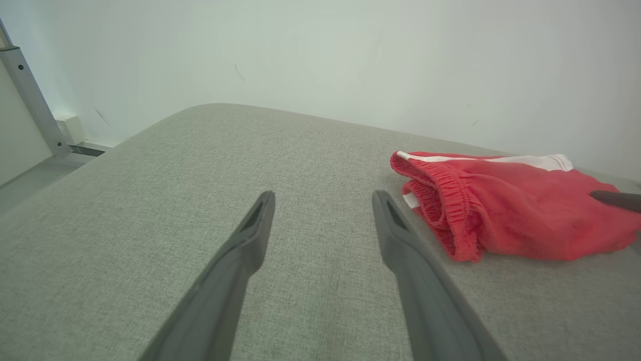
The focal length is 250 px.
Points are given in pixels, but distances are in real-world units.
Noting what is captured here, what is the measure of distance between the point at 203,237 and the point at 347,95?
0.493 meters

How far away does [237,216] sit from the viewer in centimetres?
22.3

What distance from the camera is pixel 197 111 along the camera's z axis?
427 millimetres

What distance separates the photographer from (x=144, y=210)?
0.222 m

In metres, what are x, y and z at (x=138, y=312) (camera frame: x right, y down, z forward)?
(-0.124, 0.083, 0.157)

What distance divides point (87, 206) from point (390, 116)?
582mm

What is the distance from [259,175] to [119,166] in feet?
0.555

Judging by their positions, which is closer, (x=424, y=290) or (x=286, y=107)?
(x=424, y=290)

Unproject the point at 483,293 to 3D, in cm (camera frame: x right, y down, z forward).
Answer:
(13.1, 8.3, 18.8)

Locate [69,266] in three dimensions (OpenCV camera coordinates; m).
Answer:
(-0.194, 0.059, 0.174)

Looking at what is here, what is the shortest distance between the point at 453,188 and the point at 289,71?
1.657 ft

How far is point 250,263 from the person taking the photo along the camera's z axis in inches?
3.23

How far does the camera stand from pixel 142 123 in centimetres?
69.4

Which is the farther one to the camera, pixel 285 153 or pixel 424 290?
pixel 285 153

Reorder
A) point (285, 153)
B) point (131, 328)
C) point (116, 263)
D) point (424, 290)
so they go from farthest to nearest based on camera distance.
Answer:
point (285, 153), point (116, 263), point (131, 328), point (424, 290)

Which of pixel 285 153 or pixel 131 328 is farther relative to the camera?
pixel 285 153

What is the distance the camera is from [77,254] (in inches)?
7.17

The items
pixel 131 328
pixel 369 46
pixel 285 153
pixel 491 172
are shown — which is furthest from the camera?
pixel 369 46

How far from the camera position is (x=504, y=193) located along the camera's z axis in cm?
19.5

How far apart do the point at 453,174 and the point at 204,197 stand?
0.234 metres

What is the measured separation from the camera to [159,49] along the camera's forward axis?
572mm

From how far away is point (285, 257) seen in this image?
197mm

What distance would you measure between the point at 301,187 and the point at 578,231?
267 millimetres
